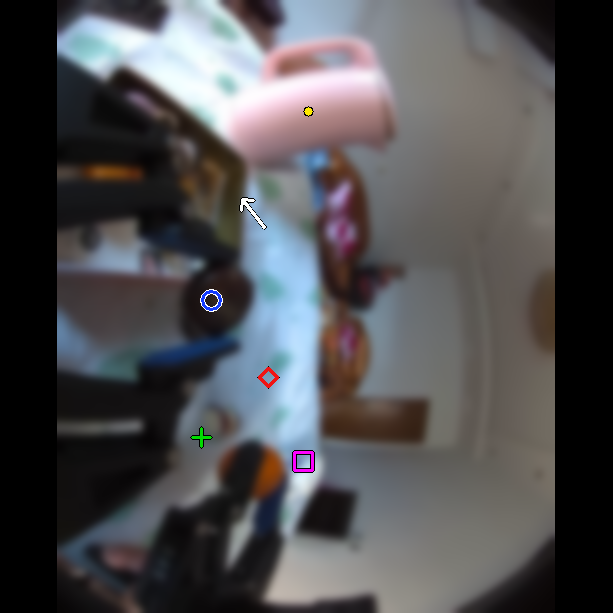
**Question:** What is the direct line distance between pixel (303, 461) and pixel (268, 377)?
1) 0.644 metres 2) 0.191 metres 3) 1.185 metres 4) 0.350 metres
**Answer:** 2)

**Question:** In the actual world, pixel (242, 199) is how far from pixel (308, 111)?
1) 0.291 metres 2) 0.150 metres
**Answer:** 2)

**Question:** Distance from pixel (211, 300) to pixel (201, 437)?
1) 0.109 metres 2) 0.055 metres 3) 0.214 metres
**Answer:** 3)

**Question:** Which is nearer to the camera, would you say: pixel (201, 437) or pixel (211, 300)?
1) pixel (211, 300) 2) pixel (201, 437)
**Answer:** 1)

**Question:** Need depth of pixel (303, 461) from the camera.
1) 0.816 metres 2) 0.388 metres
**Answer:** 2)

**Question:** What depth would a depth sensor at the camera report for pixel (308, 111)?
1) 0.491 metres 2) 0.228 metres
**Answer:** 2)

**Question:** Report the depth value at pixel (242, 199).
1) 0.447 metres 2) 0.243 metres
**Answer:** 2)

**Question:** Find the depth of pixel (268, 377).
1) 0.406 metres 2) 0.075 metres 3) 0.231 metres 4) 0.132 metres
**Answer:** 1)

